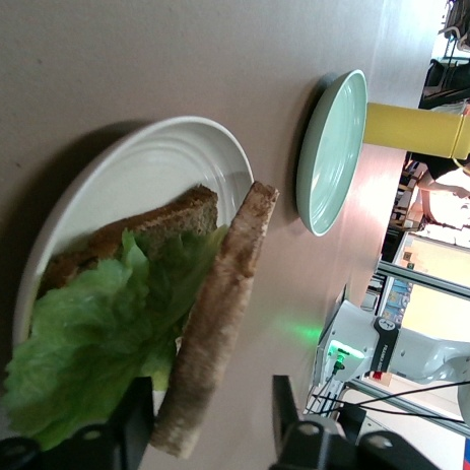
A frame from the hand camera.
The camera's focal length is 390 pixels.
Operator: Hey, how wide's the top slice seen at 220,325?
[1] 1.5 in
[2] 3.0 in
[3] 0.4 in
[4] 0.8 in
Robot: 4
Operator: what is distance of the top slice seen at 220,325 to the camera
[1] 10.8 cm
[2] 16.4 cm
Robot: 2
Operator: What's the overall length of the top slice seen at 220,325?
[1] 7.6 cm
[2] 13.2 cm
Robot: 2
